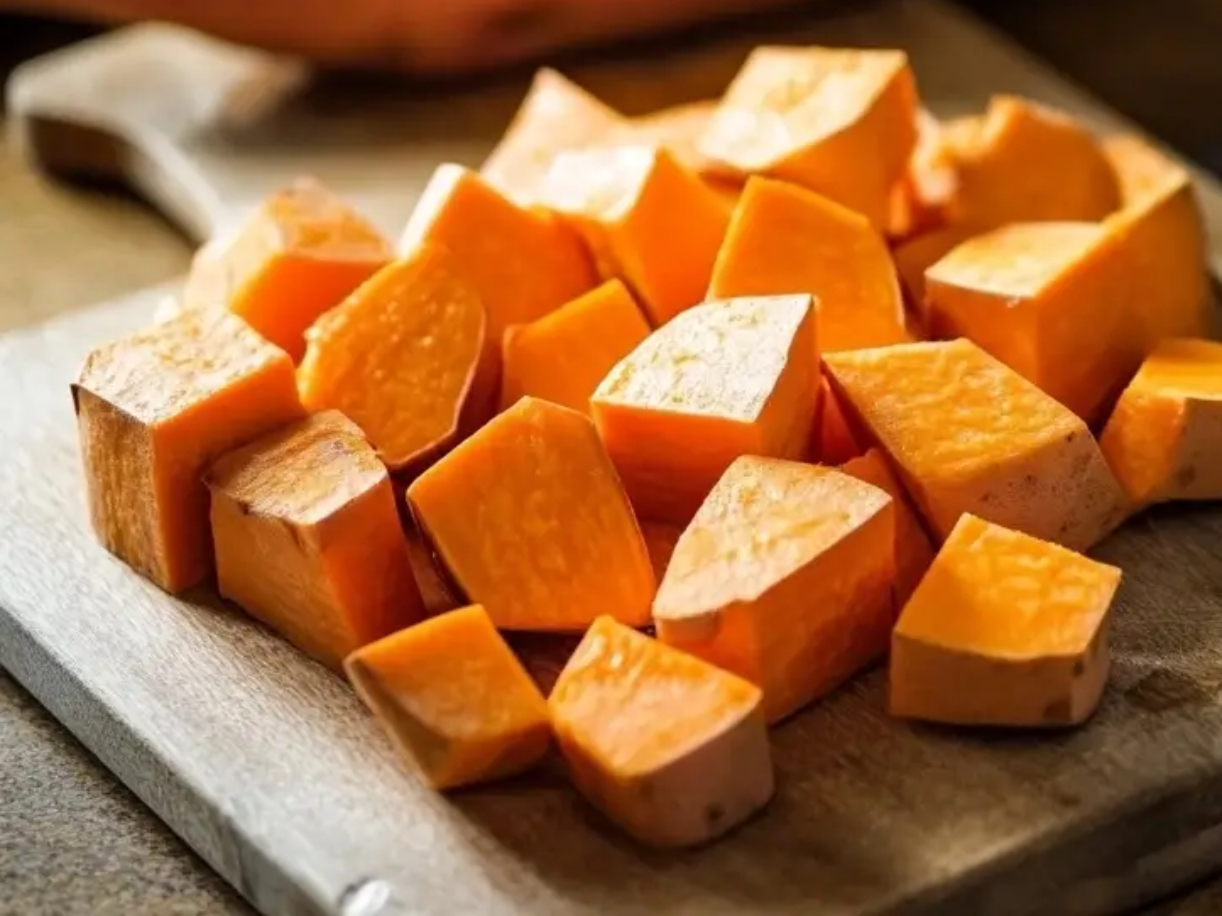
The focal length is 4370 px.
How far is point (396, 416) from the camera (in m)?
0.463
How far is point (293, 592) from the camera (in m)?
0.449
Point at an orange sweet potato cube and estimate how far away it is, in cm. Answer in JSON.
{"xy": [979, 440], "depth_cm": 45.4}
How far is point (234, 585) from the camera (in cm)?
46.0
